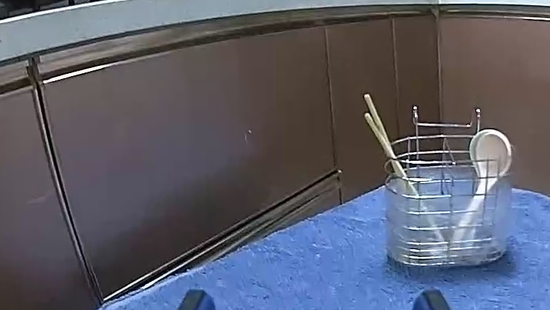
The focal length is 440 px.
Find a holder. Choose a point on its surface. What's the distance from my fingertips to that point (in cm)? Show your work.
Where the fingertips would meet: at (314, 296), depth: about 13.1 cm
Holder: at (448, 213), depth: about 46.3 cm
Forward = object depth - fingertip depth = 46.3 - 13.1 = 33.2 cm
Right of the fingertips: about 14.4 cm
Down from the fingertips: about 0.0 cm
Total distance = sqrt(forward^2 + right^2 + down^2) = sqrt(33.2^2 + 14.4^2 + 0.0^2) = 36.2 cm
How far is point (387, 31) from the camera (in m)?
1.021
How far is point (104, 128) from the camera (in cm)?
50.0
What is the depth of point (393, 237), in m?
0.496
